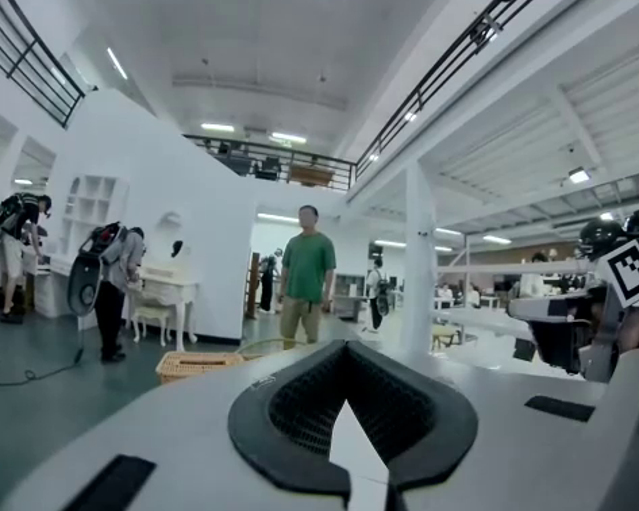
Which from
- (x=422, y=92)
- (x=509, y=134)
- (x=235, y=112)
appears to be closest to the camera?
(x=509, y=134)

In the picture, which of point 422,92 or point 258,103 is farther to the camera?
point 258,103

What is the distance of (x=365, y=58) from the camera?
3668 millimetres

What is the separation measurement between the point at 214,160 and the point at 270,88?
4.402 meters

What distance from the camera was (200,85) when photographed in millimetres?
4795

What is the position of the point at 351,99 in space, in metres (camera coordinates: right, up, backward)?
(0.900, 4.747, -5.174)

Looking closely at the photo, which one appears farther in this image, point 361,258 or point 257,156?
point 361,258

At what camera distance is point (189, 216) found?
246.0 cm

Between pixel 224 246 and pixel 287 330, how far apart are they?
4.553ft

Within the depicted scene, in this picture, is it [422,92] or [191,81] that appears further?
[191,81]

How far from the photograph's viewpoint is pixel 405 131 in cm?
210.5

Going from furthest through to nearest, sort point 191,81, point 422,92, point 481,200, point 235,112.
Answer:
point 235,112, point 191,81, point 481,200, point 422,92

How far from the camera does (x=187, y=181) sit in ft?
8.093

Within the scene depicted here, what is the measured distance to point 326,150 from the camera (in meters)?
7.696

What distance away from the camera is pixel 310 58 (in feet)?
12.931

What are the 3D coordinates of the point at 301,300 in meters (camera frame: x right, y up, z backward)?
(-0.163, -0.415, -1.864)

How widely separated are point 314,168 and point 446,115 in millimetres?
3460

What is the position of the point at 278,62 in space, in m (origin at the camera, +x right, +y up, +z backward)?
(-1.215, 5.079, -4.132)

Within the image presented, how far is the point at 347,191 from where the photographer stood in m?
4.323

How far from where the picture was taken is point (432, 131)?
1734mm

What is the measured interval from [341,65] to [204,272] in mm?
5686

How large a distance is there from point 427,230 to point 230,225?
2400 millimetres

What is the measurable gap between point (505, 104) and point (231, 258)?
327.7cm
